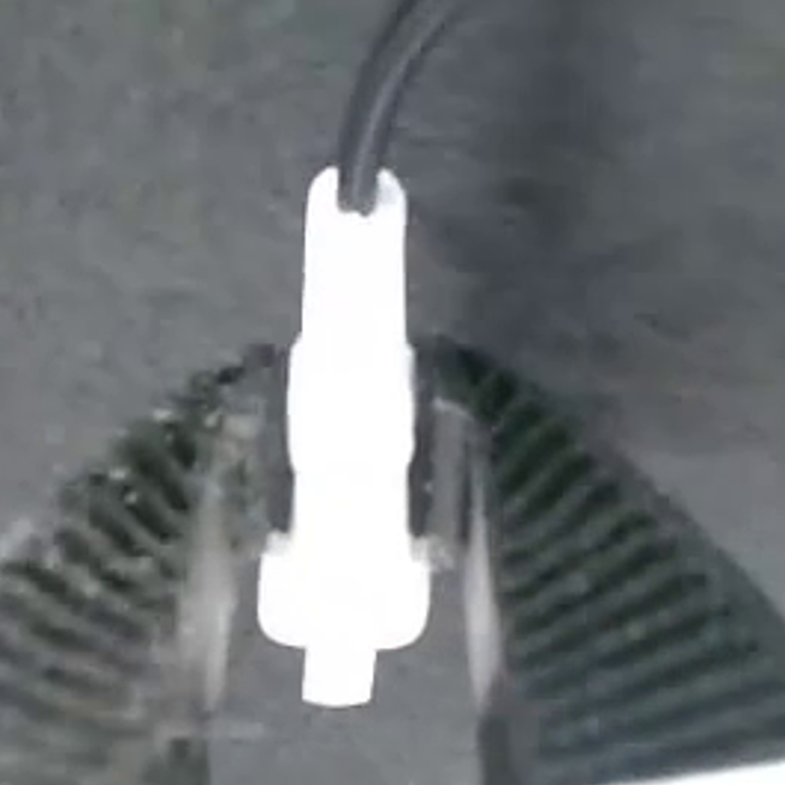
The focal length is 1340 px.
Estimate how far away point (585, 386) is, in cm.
14.9
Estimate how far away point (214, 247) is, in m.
0.142
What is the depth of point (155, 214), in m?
0.139
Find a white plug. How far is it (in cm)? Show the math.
Position in the image: (348, 579)
Endpoints: (343, 211), (343, 706)
Size in pixels = 706 − 211 = 495 px
Physical size ≈ 4.8 cm
Distance from the camera = focal length × physical size / size in pixels = 1340 × 4.8 / 495 = 13.0 cm
